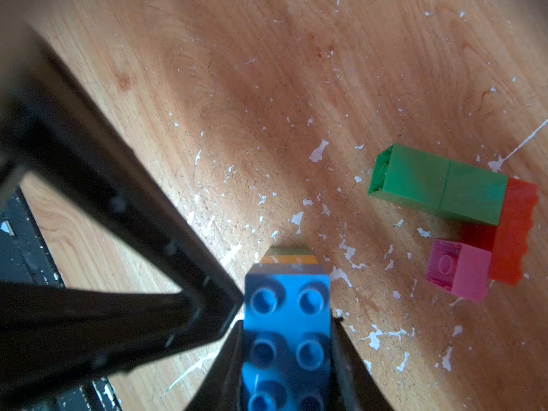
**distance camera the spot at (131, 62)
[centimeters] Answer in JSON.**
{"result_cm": 20.0}

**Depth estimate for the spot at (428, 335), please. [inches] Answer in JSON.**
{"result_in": 6.6}

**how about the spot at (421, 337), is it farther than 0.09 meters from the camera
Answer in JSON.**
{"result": true}

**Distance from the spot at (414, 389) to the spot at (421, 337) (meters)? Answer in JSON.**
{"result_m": 0.036}

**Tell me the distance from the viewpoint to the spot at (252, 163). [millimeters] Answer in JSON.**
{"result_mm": 187}

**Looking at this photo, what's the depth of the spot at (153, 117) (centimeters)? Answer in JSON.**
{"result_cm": 19.6}

